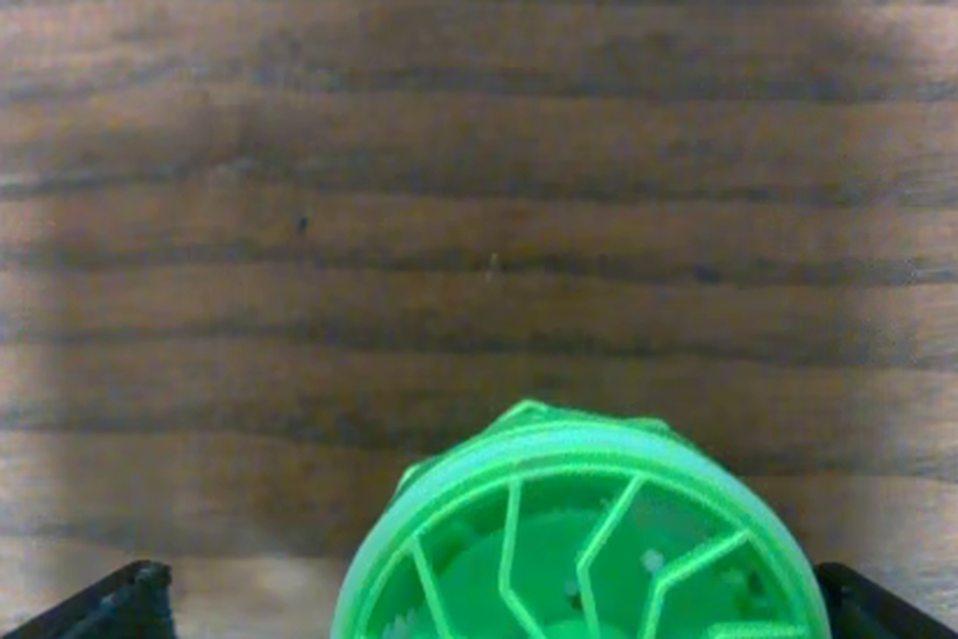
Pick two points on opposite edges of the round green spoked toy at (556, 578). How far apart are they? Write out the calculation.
Real size ~ 4.5 cm
Endpoints: (347, 578), (812, 578)
Apparent size = 812 - 347 = 465 px
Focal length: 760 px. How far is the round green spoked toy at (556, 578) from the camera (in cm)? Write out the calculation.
Distance = focal length * real size / apparent size = 760 * 4.5 / 465 = 7.4 cm
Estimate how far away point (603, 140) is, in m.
0.094
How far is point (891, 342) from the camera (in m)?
0.096
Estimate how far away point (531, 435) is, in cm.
7.6
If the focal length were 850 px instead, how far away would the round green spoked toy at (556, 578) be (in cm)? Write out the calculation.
Distance = focal length * real size / apparent size = 850 * 4.5 / 465 = 8.2 cm
